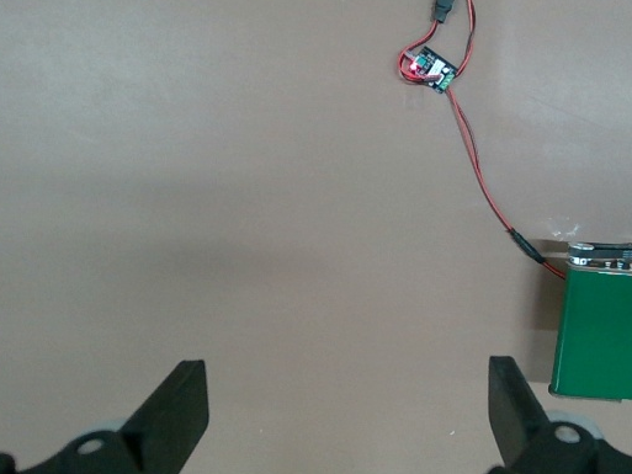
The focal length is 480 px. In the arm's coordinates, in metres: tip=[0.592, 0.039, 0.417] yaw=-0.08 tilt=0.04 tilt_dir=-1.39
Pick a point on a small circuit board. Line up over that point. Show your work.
Small circuit board: at (428, 65)
Where the gripper would land: (368, 194)
Gap right in the image ≈ 0.073 m
Gap up in the image ≈ 0.151 m
Image right, in the arm's axes = (cos(yaw), sin(yaw)) = (cos(-0.08), sin(-0.08)) = (0.997, -0.080)
Image up, in the arm's axes = (-sin(yaw), cos(yaw)) = (0.080, 0.997)
Move = gap right * image right + gap up * image up = 0.073 * (0.997, -0.080) + 0.151 * (0.080, 0.997) = (0.085, 0.145) m
New position = tip + move = (0.592, 0.039) + (0.085, 0.145) = (0.677, 0.184) m
Distance to move = sqrt(0.085^2 + 0.145^2) = 0.168 m
Lined up already (within 0.02 m)? 0.168 >= 0.02, so no
